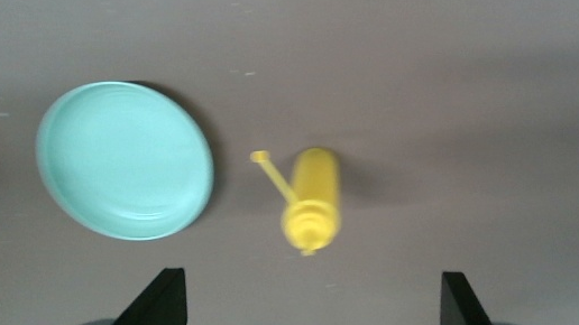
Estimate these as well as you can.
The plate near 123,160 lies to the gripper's left.
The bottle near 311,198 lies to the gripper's left.
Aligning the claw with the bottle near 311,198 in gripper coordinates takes 1.8 cm to the left and 3.6 cm down.
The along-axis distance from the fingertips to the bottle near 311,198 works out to 22.4 cm.
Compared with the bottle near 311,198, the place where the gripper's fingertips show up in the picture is lower.
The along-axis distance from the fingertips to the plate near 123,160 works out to 35.9 cm.
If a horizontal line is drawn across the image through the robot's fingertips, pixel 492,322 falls below it.
